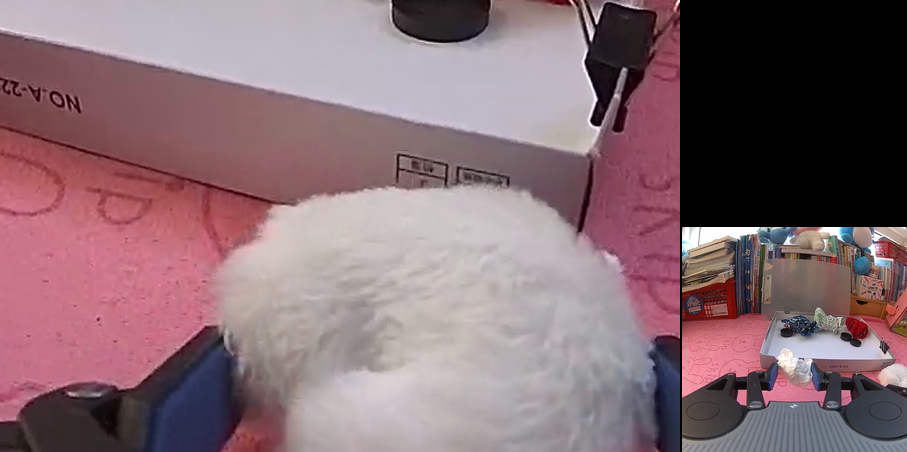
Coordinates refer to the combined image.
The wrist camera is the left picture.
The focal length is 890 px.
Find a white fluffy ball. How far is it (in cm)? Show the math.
Position in the image: (442, 320)
Endpoints: (244, 394), (653, 373)
Size in the image = sqrt((653 - 244)^2 + (394 - 373)^2) = 410 px
Physical size ≈ 6.0 cm
Distance = focal length * physical size / size in the image = 890 * 6.0 / 410 = 13.0 cm
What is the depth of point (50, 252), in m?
0.204
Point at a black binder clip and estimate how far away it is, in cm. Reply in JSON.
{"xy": [621, 46], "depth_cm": 22.9}
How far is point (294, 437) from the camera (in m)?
0.118
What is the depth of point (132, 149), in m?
0.228
